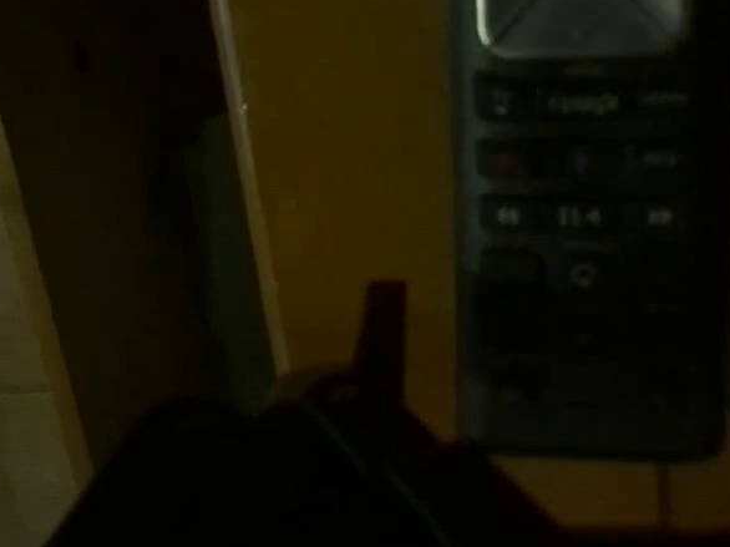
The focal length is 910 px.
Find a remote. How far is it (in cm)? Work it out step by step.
Pixel: (592, 117)
Edge pixels: (454, 113), (715, 108)
Size in pixels = √((715 - 454)² + (113 - 108)²) = 261 px
Actual size ≈ 3.8 cm
Distance from the camera = focal length · actual size / size in pixels = 910 · 3.8 / 261 = 13.2 cm
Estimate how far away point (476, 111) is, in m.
0.14
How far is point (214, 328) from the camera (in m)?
0.48
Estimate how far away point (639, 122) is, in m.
0.14
